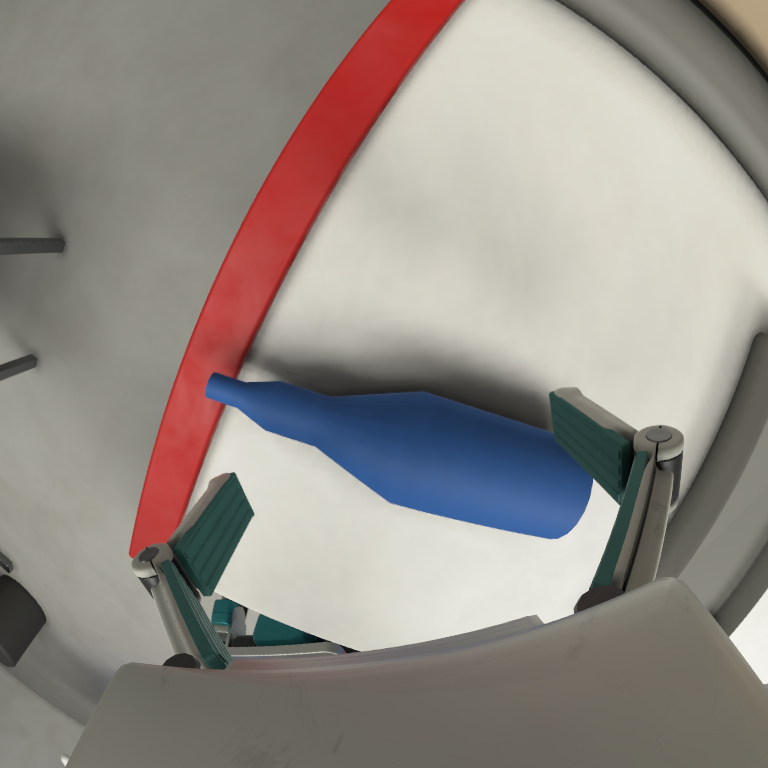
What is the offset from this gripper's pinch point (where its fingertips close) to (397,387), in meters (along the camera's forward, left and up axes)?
(0.084, -0.004, 0.031)

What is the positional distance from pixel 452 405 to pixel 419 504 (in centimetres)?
5.7

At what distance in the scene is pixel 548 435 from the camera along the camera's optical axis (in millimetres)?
223

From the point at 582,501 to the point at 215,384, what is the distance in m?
0.222

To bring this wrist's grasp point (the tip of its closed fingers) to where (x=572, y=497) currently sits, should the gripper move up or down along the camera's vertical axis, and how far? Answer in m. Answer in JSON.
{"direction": "down", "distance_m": 0.032}

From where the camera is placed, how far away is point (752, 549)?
0.311 meters

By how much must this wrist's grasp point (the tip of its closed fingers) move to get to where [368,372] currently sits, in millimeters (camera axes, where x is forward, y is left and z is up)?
(81, 14, 40)

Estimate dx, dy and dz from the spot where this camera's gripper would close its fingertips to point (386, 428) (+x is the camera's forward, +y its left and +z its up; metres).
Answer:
(0.031, 0.003, 0.010)

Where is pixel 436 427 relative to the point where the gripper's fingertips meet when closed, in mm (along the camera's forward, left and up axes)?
(30, -23, 11)

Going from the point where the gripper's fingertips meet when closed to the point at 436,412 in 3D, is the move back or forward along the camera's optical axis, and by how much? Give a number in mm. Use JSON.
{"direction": "forward", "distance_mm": 36}

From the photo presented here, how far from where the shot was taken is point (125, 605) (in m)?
1.328

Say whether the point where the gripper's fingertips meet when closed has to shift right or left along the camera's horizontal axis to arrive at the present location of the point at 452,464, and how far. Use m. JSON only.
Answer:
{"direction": "right", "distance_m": 0.030}

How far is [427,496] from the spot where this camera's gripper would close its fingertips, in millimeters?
45

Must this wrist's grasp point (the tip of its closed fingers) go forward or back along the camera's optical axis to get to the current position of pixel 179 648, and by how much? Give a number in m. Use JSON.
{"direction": "back", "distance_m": 0.092}

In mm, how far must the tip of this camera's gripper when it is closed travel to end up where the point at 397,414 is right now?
39

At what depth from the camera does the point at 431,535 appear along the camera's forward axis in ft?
0.938

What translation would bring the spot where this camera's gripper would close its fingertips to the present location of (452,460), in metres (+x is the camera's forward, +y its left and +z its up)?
(0.026, -0.030, -0.006)

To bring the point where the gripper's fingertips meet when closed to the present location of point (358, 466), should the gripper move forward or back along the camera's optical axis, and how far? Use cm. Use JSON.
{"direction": "forward", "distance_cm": 3.6}

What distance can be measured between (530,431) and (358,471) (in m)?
0.102

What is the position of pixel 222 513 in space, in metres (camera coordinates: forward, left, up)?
(0.149, 0.067, -0.054)
